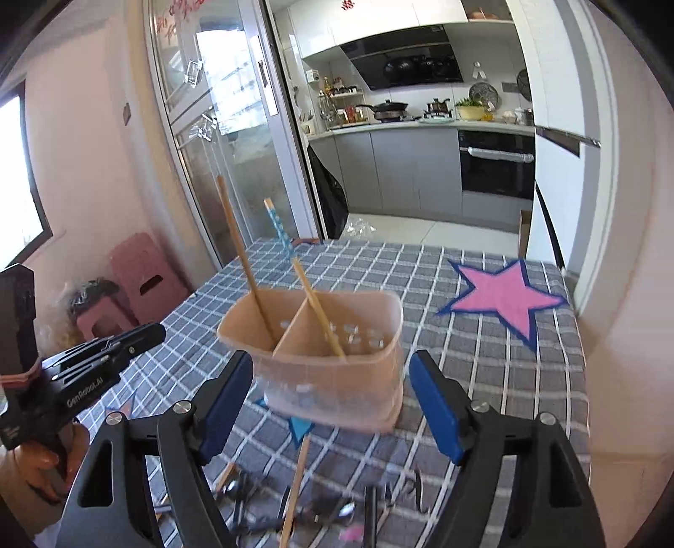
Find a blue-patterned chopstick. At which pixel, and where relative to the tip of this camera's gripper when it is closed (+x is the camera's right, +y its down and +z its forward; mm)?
[309, 289], offset (-20, -35, 109)

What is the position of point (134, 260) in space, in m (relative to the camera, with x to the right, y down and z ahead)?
(-1.140, -0.164, 1.188)

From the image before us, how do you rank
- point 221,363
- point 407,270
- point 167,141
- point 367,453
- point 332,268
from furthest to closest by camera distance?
point 167,141
point 332,268
point 407,270
point 221,363
point 367,453

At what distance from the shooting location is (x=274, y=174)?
65.3 centimetres

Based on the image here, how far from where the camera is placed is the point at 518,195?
133.5cm

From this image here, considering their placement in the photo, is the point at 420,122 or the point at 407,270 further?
the point at 420,122

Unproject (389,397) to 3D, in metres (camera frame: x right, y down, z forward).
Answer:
(0.050, 0.092, 0.202)

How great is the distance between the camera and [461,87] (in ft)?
4.668

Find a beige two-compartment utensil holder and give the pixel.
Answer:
[329, 358]

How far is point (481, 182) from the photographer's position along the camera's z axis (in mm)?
1459

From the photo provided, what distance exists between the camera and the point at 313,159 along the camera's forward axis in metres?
0.894

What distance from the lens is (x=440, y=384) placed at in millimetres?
86

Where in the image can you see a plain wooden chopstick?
(242,248)

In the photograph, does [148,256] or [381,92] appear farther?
[381,92]

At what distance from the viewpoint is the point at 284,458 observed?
0.743 ft

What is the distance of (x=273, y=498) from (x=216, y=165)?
0.888m

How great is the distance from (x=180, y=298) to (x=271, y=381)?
56.94 inches

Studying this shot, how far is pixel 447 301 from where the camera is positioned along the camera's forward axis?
369mm

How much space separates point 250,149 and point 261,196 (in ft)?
0.541

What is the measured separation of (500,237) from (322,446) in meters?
1.838
